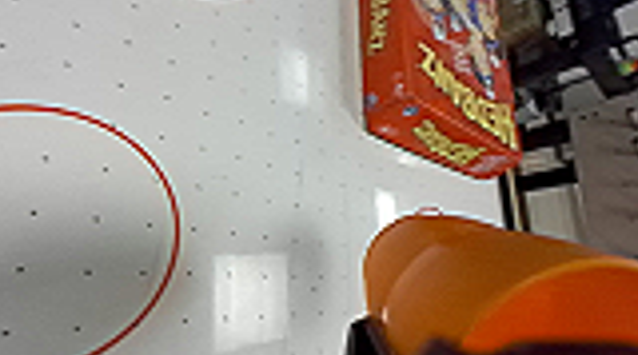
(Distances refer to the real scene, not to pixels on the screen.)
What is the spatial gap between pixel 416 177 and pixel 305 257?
0.191 metres

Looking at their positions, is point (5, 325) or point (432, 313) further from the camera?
point (5, 325)

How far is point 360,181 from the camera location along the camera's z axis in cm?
33.9

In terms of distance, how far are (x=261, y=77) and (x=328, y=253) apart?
0.148 meters

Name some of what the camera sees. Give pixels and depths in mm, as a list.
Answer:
- red box [432, 77]: 356 mm

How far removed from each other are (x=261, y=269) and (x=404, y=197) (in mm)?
195

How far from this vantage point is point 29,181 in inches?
6.68

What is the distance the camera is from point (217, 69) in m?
0.253

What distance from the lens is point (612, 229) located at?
4.790 ft

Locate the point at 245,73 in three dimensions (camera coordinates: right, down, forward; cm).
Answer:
(-5.5, -7.7, 27.0)

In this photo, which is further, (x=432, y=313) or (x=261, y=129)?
(x=261, y=129)

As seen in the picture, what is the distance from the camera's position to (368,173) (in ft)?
1.144

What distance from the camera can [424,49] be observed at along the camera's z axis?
359mm

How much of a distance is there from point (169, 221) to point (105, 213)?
33 mm

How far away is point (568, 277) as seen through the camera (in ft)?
0.379

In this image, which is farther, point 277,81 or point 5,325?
point 277,81

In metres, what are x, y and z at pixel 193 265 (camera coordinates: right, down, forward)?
(-0.074, 0.052, 0.213)

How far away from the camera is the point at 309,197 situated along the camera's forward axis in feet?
0.950
